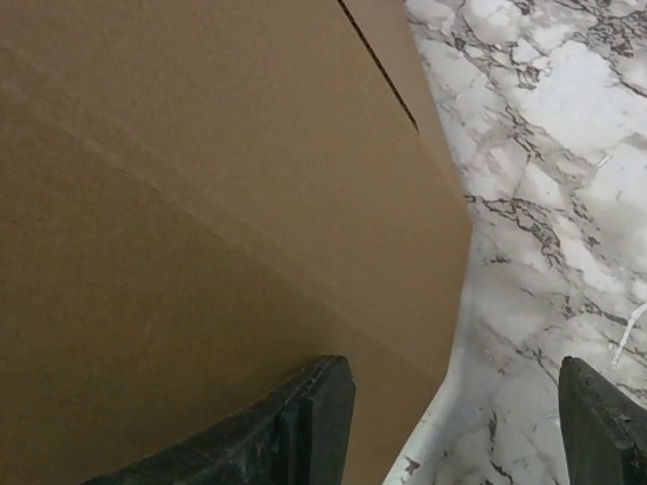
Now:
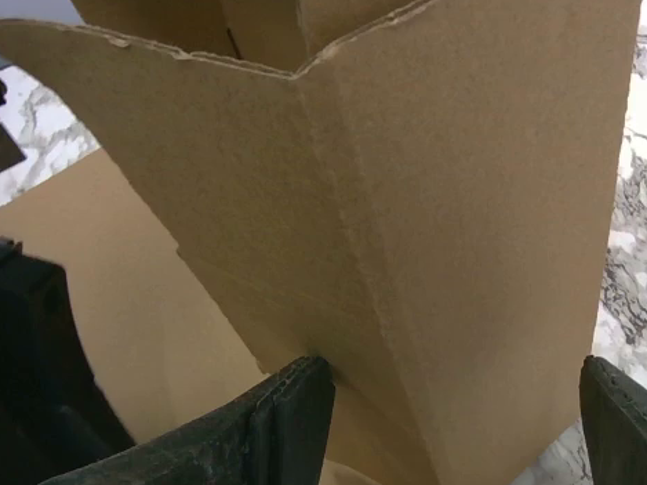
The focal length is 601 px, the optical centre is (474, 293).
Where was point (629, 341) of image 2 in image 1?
[525, 12]
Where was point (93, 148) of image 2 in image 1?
hidden
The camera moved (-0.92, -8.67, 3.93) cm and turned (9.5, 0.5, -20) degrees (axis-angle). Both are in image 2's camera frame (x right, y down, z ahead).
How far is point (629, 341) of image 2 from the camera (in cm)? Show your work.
Same point in image 1: (525, 12)
Lens distortion: small
Corrected for the turn = (525, 12) rotated by (-9.5, -0.5, 20) degrees = (588, 155)
Shift in y = 155 - 341 = -186 px
Pixels from centre = 155 - 293 = -138 px
Depth = (focal length * move down - pixels from centre * move ahead) / shift = (601 * (-8.67) - (-138) * 3.93) / (-186) = (-5210.67 - (-542.34)) / (-186) = -4668.33 / (-186) = 25.1 cm
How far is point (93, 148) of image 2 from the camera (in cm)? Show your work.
Same point in image 1: hidden, so can't triangulate
Estimated depth ≈ 36.8 cm
